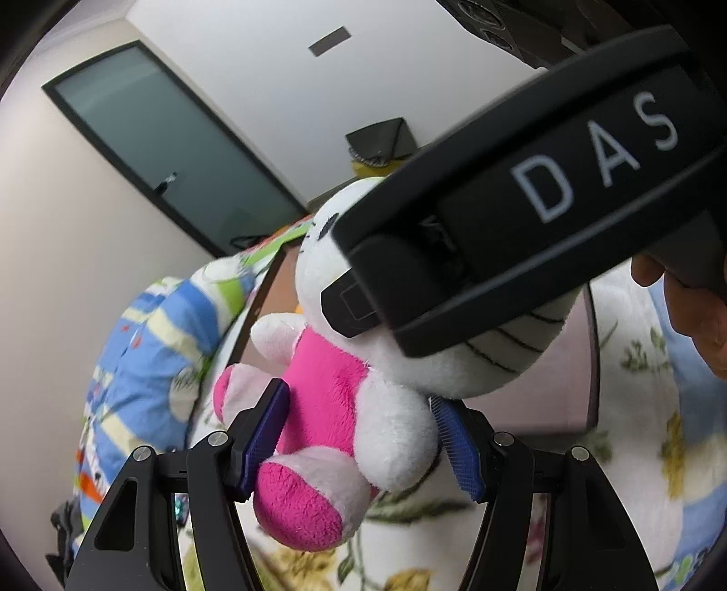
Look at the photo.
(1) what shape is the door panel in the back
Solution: a tall rectangle
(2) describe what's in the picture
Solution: A black gripper with blue-padded jaws is around a white and pink plush toy over floral bedding, with a black part marked DAS in front and a door in the background.
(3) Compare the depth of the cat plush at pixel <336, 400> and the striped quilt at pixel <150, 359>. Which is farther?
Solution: The striped quilt sits farther back.
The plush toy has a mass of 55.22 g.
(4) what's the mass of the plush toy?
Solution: The plush toy's mass is 55.22 g.
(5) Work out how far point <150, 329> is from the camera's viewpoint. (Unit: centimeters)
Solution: Somewhere near 43.7 cm.
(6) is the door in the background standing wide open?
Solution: No, the door looks closed.
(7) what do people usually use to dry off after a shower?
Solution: a towel
